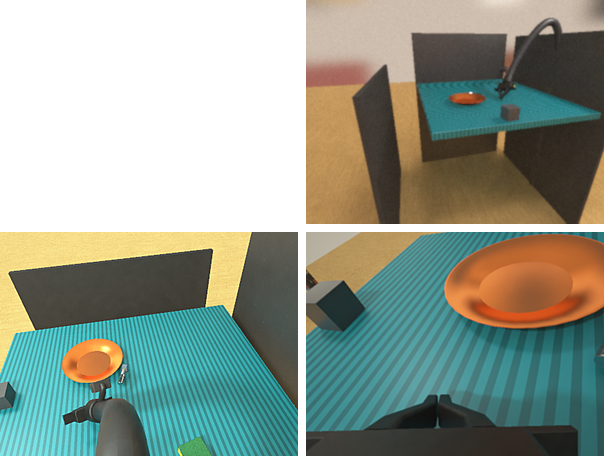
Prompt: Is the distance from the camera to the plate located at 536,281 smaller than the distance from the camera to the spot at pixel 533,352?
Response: no

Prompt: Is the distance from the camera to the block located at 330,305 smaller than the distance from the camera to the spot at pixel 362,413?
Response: no

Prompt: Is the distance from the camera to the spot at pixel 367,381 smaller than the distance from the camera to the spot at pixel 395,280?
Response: yes

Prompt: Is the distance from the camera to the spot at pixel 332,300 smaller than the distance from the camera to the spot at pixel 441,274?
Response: yes

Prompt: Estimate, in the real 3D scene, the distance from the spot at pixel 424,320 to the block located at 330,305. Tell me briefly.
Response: Somewhere around 13.3 cm.

